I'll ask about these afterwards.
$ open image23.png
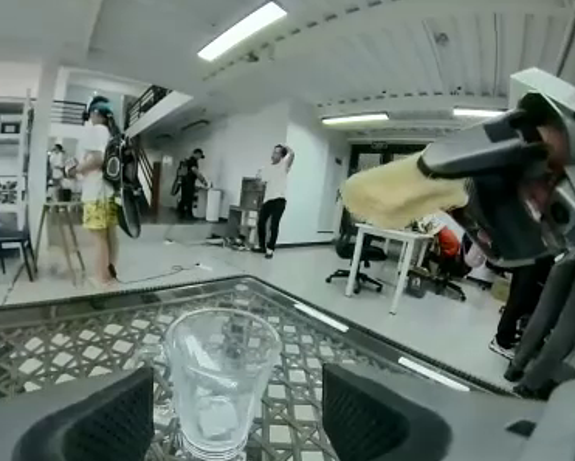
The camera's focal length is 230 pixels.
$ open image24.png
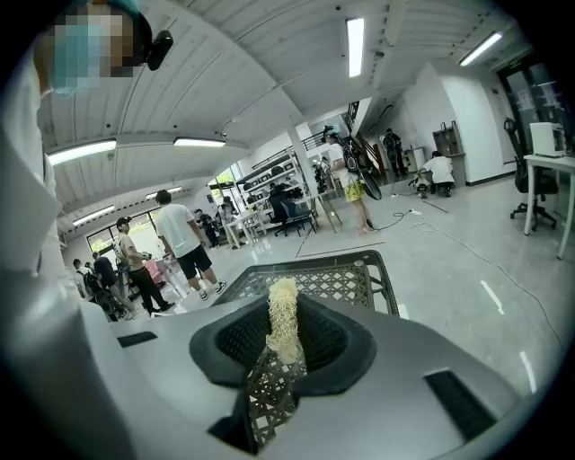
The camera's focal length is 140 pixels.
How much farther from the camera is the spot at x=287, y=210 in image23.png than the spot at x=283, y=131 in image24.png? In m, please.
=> 1.16 m
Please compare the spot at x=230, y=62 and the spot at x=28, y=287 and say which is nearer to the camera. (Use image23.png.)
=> The spot at x=28, y=287
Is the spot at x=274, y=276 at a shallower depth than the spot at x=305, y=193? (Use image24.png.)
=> Yes
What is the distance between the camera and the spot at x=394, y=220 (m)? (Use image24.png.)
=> 1.78 m
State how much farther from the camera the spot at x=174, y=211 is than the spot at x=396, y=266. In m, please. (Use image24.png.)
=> 0.42 m
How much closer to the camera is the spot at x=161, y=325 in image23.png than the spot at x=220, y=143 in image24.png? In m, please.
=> 2.19 m
